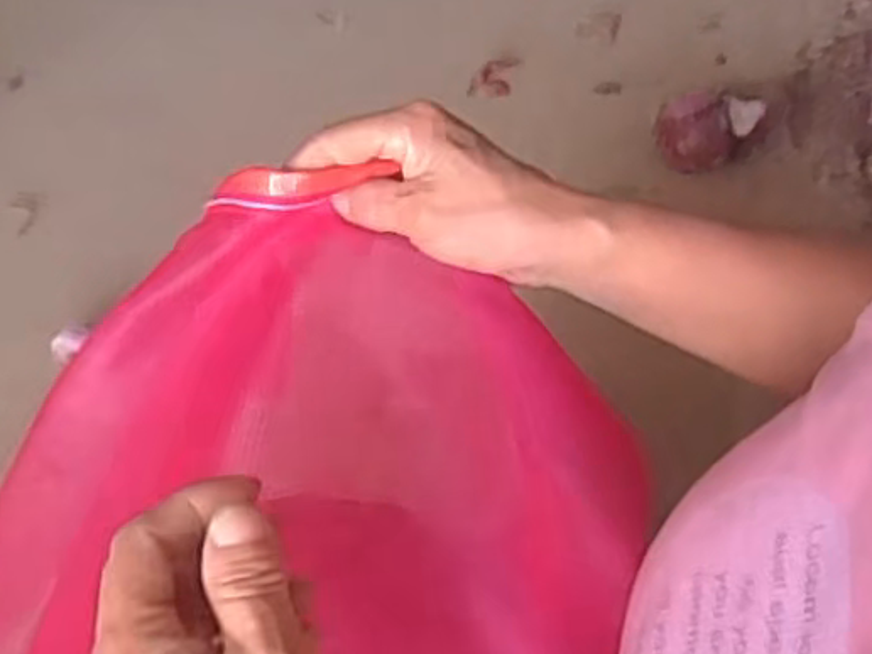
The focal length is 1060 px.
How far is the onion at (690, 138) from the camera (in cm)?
122.4
